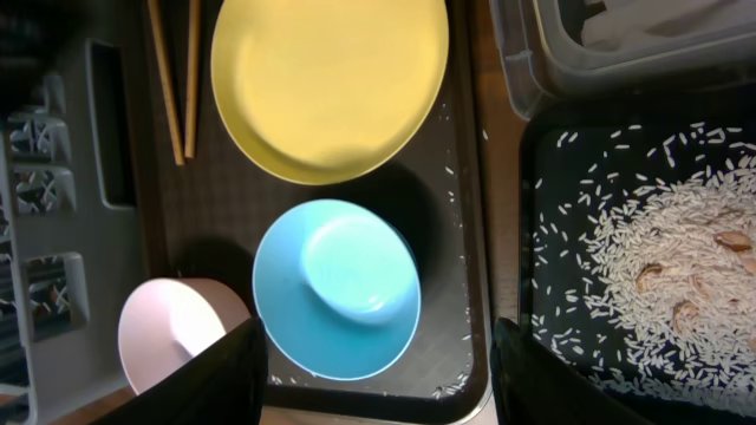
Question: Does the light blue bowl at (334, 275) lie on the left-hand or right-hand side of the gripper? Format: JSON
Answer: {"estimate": "left"}

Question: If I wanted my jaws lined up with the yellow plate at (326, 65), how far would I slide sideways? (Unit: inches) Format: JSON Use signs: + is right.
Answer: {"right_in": -1.5}

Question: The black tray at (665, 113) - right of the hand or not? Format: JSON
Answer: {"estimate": true}

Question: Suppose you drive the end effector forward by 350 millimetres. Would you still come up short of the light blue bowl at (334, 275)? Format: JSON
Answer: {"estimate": false}

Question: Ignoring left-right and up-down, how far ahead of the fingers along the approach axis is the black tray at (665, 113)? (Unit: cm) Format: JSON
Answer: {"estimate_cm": 15.3}

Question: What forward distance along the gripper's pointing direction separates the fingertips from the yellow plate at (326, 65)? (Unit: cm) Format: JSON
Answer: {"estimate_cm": 23.0}

